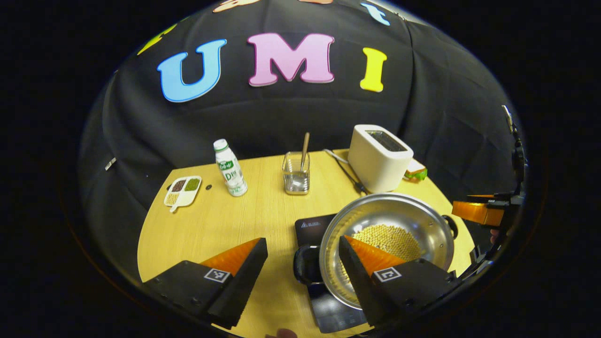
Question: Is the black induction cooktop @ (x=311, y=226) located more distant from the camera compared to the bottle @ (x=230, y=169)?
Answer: No

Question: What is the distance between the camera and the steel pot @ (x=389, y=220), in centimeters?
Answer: 25.5 cm

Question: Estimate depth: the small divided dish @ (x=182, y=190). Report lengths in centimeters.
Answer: 42.8 cm

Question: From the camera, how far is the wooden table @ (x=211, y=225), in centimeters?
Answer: 33.6 cm

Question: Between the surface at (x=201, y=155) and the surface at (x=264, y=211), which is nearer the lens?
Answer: The surface at (x=264, y=211)

